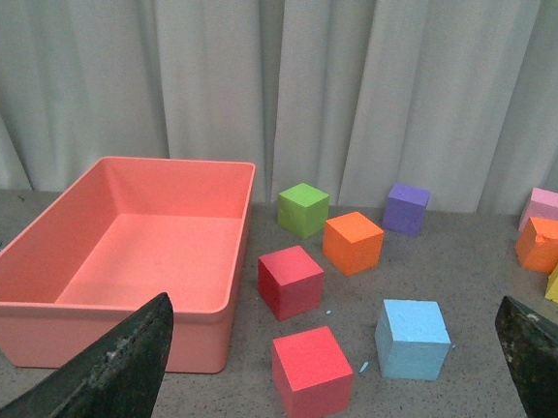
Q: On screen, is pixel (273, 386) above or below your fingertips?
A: below
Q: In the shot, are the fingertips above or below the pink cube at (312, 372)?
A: above
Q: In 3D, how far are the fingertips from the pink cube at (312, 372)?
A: roughly 27.0 cm
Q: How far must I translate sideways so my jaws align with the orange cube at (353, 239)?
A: 7.0 cm to the right
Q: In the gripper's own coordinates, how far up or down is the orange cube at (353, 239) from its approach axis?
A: 20.3 cm down
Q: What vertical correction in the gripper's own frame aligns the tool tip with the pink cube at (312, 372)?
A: 21.4 cm down
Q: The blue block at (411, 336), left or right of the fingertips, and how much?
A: 10.6 cm to the right
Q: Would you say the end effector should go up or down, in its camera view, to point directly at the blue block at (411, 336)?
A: down
